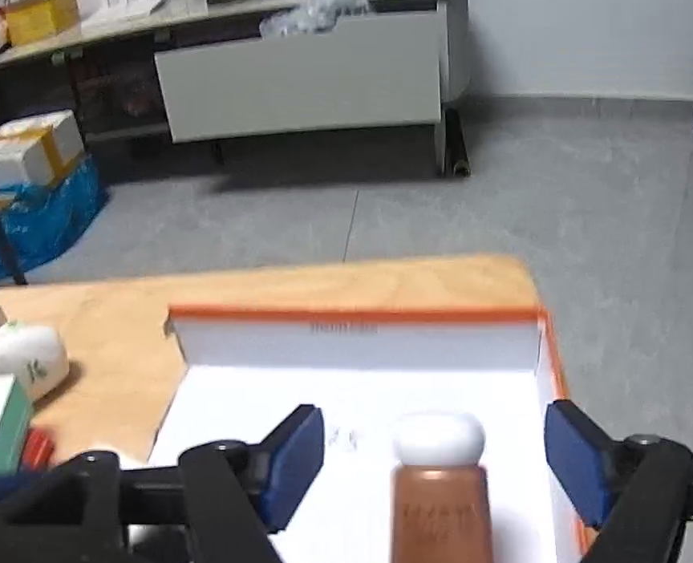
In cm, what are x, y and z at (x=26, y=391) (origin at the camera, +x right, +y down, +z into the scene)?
(-21.6, 7.3, 35.5)

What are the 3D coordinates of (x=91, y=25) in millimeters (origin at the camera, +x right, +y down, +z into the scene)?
(-721, -685, 1429)

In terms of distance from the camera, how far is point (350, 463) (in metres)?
0.306

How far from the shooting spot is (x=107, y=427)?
0.350m

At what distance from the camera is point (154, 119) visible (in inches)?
56.48

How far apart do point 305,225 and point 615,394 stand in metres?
0.735

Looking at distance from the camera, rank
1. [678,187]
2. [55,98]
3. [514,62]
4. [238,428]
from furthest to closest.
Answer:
[514,62], [55,98], [678,187], [238,428]

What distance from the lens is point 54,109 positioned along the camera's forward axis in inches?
55.41

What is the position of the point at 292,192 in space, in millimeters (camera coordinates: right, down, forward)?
(-131, -209, 1416)

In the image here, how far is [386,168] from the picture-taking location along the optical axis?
146.0cm

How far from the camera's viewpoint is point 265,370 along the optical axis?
14.59 inches

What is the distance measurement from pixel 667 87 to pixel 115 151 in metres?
1.696

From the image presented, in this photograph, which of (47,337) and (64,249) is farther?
(64,249)

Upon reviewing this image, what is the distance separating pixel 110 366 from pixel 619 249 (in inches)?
39.02

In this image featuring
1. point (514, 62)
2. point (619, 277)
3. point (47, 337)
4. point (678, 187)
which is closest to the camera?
point (47, 337)

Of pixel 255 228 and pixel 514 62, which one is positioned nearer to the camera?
pixel 255 228

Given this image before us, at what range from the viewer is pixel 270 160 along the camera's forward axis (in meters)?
1.570

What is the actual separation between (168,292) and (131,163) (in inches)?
54.64

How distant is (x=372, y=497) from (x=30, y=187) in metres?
1.218

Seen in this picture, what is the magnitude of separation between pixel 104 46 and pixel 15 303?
109.0cm

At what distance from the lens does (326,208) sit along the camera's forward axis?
1.332 meters

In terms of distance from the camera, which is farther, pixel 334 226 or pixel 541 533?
pixel 334 226

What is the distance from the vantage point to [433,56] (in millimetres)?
1123
